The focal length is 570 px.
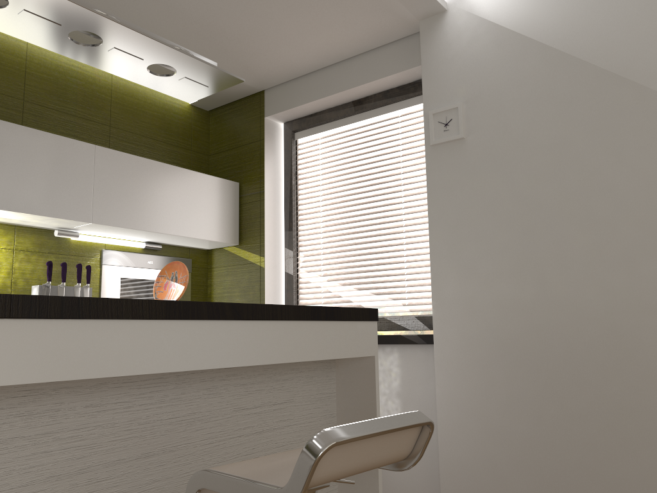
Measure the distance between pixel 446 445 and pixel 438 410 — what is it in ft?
0.53

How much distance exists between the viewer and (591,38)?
8.12 ft

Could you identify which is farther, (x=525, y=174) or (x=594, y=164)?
(x=525, y=174)

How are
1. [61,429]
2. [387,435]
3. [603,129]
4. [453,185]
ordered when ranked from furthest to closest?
1. [453,185]
2. [603,129]
3. [61,429]
4. [387,435]

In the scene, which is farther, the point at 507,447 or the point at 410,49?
the point at 410,49

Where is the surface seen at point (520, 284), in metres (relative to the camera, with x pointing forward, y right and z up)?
(2.55, 0.86, -0.17)

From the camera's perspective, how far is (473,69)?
2.81m

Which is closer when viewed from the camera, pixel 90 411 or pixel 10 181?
pixel 90 411

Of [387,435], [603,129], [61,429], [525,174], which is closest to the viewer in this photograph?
[387,435]

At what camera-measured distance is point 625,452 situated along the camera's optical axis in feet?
7.31

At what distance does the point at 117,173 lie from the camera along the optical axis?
3.16 meters

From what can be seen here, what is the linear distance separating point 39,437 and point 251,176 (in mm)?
2599

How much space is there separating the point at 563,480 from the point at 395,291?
4.32 feet

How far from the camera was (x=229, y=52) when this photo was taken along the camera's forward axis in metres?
3.33

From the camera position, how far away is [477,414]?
2607 millimetres

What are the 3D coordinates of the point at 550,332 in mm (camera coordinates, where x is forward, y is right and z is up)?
(2448, 956, -371)

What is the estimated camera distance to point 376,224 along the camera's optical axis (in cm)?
342

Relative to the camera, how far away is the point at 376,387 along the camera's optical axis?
2333 millimetres

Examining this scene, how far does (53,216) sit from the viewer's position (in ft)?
9.35

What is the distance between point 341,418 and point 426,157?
136 centimetres

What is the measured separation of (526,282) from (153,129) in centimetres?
258

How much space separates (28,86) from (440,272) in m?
2.46

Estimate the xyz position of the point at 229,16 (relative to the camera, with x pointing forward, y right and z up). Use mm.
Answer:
(2950, -514, 1192)
